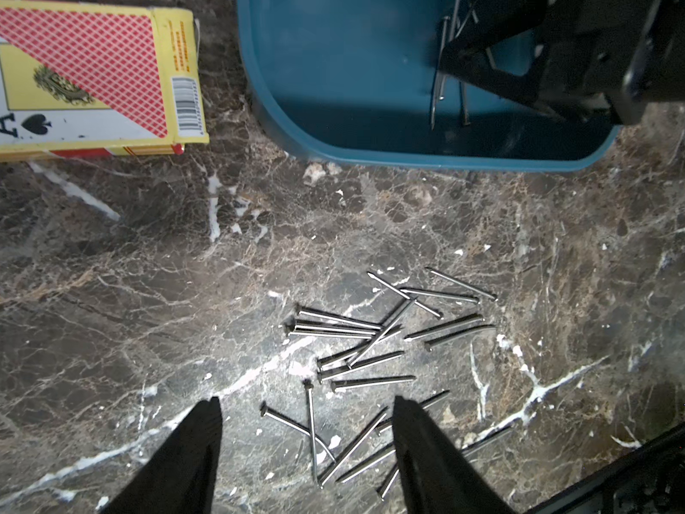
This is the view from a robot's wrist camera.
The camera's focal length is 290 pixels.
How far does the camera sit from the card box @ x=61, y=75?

4.8 inches.

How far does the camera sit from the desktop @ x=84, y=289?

5.9 inches.

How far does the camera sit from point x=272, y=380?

7.8 inches.

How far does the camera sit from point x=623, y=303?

13.4 inches.

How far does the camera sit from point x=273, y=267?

7.6 inches.

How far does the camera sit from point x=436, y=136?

8.9 inches.

